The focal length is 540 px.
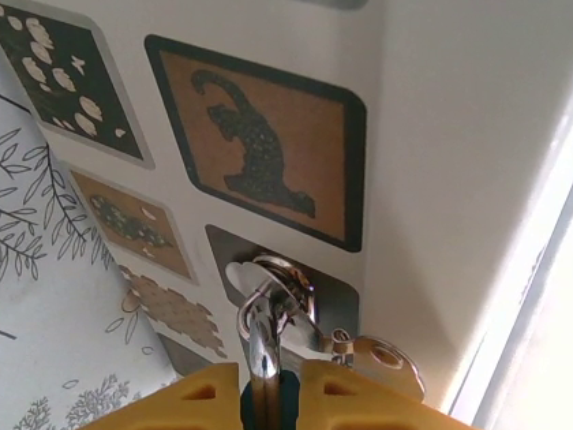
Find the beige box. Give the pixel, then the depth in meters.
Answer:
(444, 68), 0.052 meters

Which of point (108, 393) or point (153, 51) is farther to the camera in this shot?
point (108, 393)

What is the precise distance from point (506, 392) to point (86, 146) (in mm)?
755

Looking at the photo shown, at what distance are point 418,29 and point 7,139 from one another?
8.3 cm

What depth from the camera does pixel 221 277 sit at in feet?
0.367

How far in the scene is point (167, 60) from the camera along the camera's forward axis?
0.231 feet

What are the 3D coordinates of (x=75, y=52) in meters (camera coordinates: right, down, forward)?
(-0.032, -0.025, 0.079)

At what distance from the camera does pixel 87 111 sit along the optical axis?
0.295ft

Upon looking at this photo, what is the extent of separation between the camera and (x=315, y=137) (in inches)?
2.62

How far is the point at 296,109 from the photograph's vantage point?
6.5 cm

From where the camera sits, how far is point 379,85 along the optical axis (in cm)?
5.6

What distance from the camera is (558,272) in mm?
752

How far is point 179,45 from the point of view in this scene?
0.219 ft

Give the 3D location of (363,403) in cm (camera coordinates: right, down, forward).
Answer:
(1.1, 2.6, 7.7)

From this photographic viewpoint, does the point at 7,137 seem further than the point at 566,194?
No

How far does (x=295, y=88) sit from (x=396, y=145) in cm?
1.3

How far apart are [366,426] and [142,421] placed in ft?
0.098

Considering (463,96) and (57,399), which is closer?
(463,96)
